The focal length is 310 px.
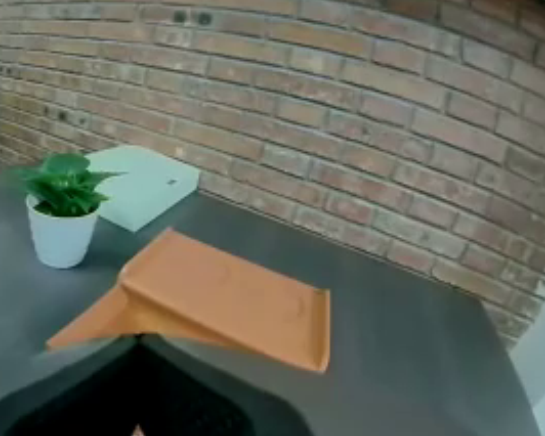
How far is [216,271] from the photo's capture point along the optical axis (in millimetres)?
416

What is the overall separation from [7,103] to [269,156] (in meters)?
1.070

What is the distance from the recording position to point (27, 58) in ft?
2.578

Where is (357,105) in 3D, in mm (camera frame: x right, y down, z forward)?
(204, -247, 721)

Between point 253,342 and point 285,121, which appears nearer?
point 253,342

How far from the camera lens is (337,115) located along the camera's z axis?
0.735m

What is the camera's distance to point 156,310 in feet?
1.142

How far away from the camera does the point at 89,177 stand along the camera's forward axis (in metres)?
0.391

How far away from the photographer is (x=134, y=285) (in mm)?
332

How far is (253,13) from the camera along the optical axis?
0.676 m

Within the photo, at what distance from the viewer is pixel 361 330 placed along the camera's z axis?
0.547 meters

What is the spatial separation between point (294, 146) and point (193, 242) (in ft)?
1.378

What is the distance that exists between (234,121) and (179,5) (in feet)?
1.155

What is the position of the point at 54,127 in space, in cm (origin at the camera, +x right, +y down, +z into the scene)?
(-74.4, -31.7, 86.3)

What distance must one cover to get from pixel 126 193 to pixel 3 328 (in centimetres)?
34.9

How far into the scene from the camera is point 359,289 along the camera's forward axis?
2.190ft

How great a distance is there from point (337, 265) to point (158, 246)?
440mm

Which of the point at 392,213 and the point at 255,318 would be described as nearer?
the point at 255,318

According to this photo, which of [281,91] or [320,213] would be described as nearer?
[281,91]

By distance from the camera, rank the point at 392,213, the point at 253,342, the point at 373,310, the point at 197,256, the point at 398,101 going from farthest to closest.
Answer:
the point at 392,213, the point at 398,101, the point at 373,310, the point at 197,256, the point at 253,342

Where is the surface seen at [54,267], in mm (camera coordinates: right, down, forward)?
(-311, 84, 378)

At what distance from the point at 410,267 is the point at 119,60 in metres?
0.968

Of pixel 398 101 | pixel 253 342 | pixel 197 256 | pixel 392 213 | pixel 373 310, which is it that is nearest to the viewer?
pixel 253 342
